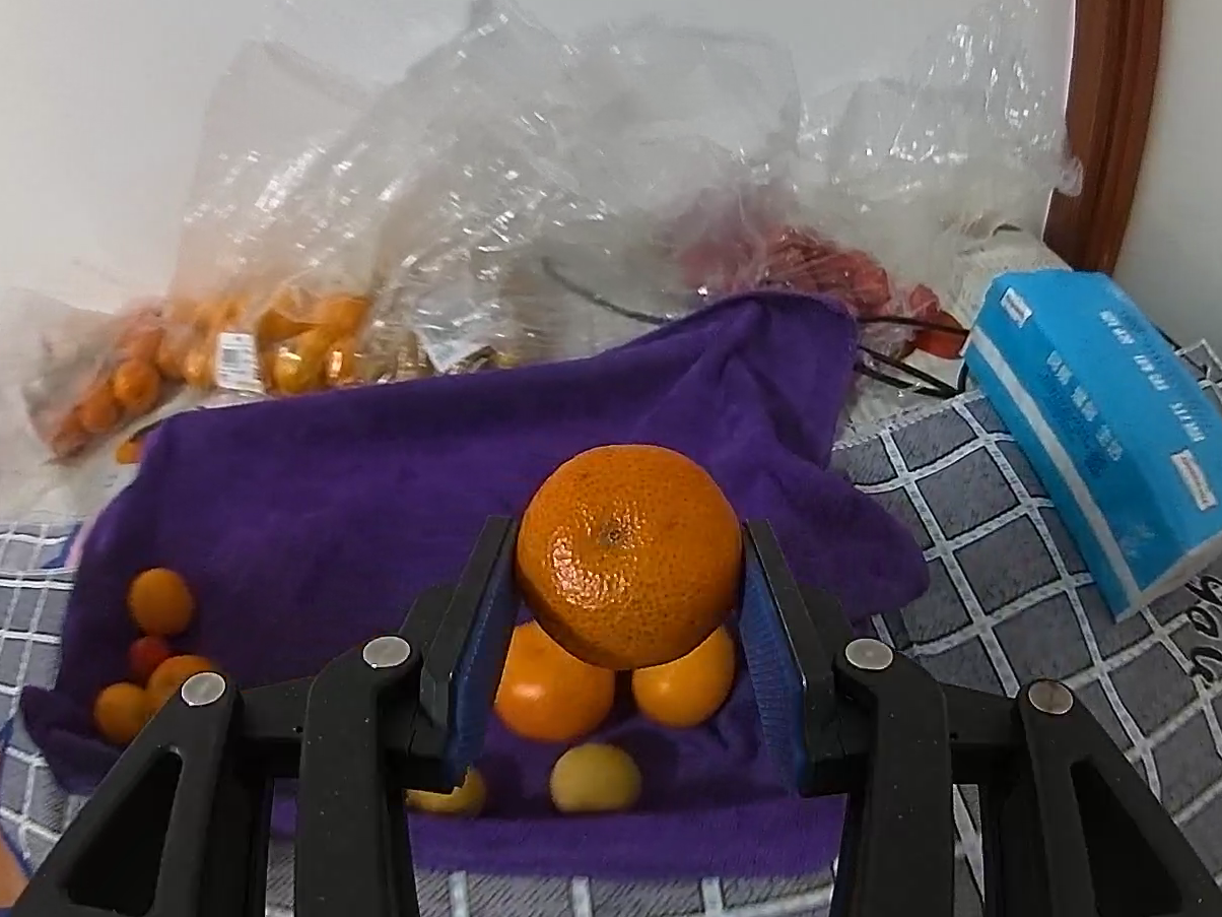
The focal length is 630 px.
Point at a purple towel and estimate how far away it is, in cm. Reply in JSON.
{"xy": [302, 520], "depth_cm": 27.5}
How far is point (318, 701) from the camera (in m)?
0.063
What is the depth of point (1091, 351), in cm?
20.8
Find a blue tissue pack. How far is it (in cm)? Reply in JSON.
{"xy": [1149, 474], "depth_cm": 16.6}
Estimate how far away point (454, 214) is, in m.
0.311
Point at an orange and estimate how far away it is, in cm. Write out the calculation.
Pixel: (629, 534)
Endpoints: (517, 557), (741, 557)
Apparent size = 741 - 517 = 224 px
Real size ≈ 3.9 cm
Depth = focal length * real size / apparent size = 630 * 3.9 / 224 = 11.0 cm
